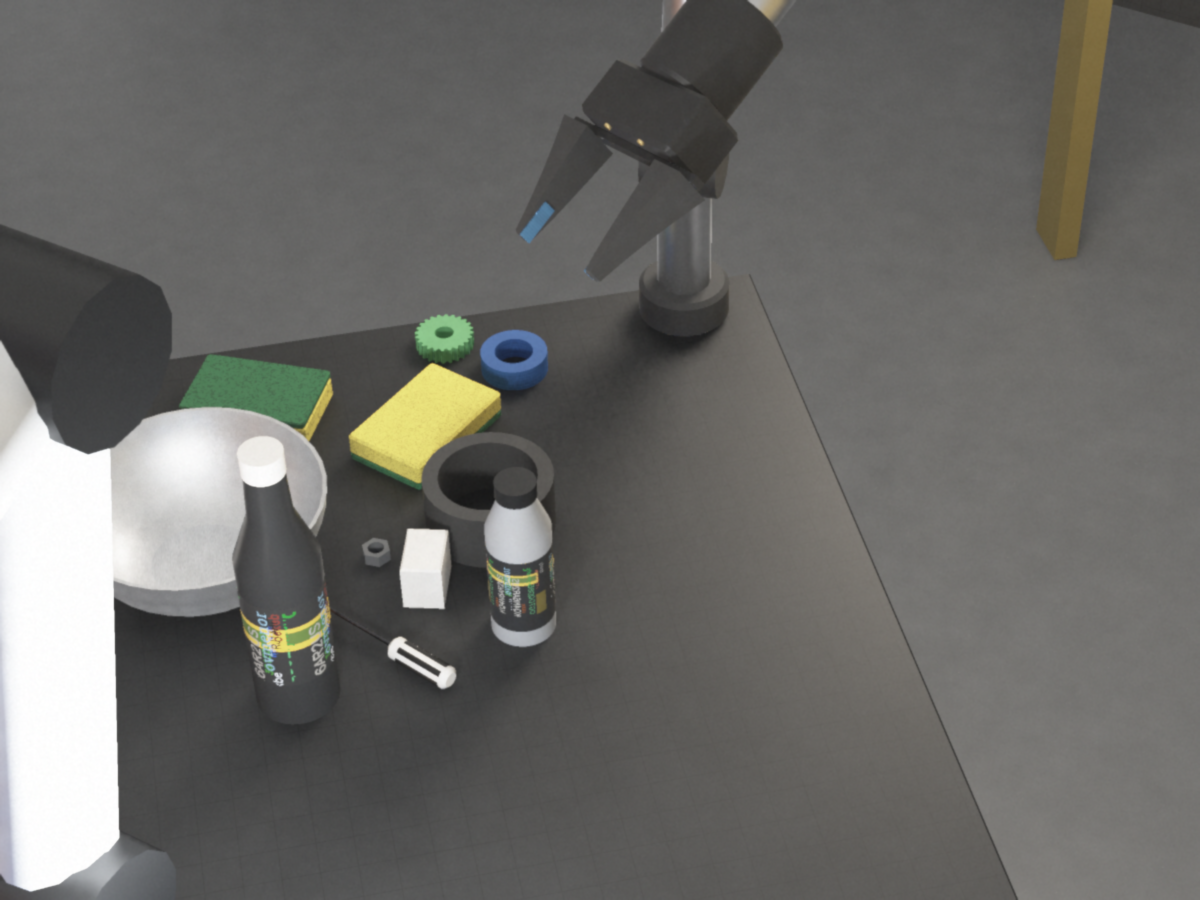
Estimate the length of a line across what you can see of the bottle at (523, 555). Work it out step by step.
Physical span ≈ 4.7 cm
Edges: (486, 558), (552, 554)
Apparent span = √((552 - 486)² + (558 - 554)²) = 66 px
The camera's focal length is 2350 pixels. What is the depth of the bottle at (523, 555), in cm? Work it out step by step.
Depth = focal length × physical span / apparent span = 2350 × 4.7 / 66 = 167.3 cm
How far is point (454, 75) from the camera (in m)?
3.99
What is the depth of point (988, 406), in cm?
331.5
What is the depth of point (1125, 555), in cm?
308.5
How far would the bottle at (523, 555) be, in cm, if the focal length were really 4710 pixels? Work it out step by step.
Depth = focal length × physical span / apparent span = 4710 × 4.7 / 66 = 335.4 cm
